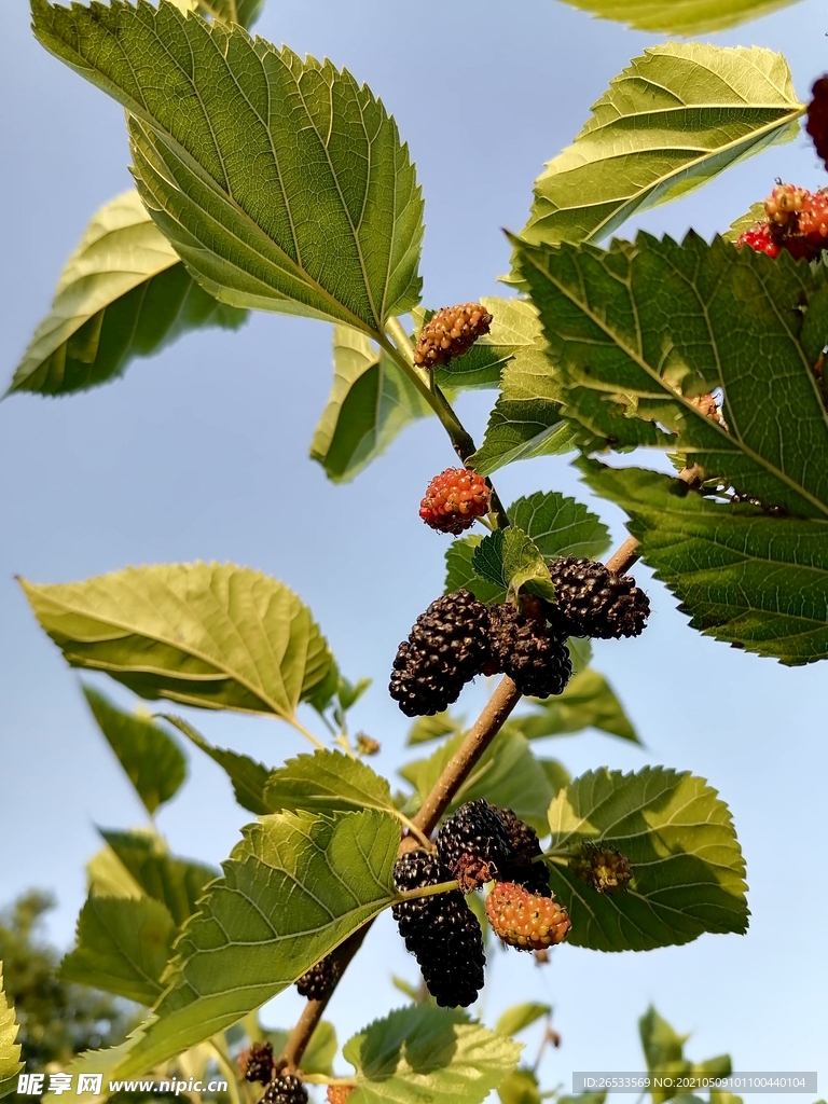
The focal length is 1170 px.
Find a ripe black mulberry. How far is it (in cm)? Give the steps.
Location: (440, 932)
Edges: (410, 852), (467, 1005)
Size in pixels = √((467 − 410)² + (1005 − 852)²) = 163 px
True size ≈ 2.7 cm
Depth = focal length × true size ÷ size in pixels = 1170 × 2.7 ÷ 163 = 19.4 cm
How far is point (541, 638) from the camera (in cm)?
17.7
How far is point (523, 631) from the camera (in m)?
0.180
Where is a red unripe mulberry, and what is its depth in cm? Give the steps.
Location: (525, 918)
Edges: (486, 899), (566, 935)
Size in pixels = √((566 − 486)² + (935 − 899)²) = 88 px
True size ≈ 1.3 cm
Depth = focal length × true size ÷ size in pixels = 1170 × 1.3 ÷ 88 = 17.3 cm
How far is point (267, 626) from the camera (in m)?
0.249
